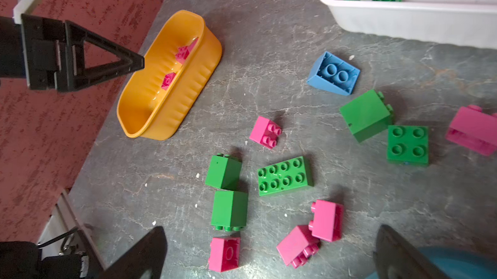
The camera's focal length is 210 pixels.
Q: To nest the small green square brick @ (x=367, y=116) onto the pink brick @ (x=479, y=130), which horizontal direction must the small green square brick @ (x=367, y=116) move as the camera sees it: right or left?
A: Right
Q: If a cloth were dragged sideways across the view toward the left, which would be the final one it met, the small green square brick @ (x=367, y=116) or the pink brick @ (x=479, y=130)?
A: The small green square brick
